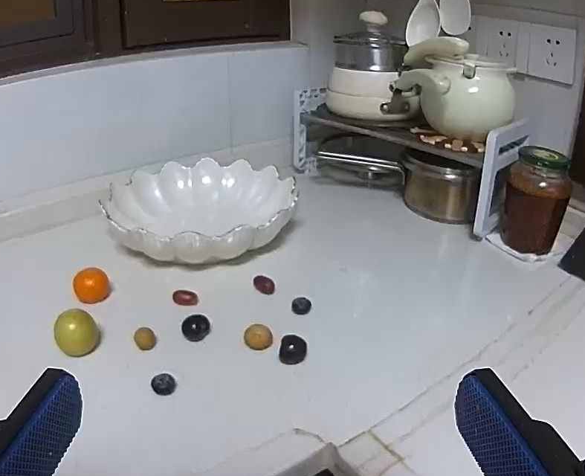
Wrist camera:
the surface at (285, 274) camera distance ... 57.9cm
camera depth of the surface at (540, 445) ... 7.6cm
estimated 3D distance, the surface at (453, 120) to the surface at (540, 445) ... 64.7cm
depth of the surface at (453, 120) ... 65.3cm
distance from camera to the surface at (512, 336) ... 46.2cm
distance from camera to the surface at (60, 274) ... 56.4cm
closest to lens, the surface at (563, 103) or the surface at (455, 329) ... the surface at (455, 329)
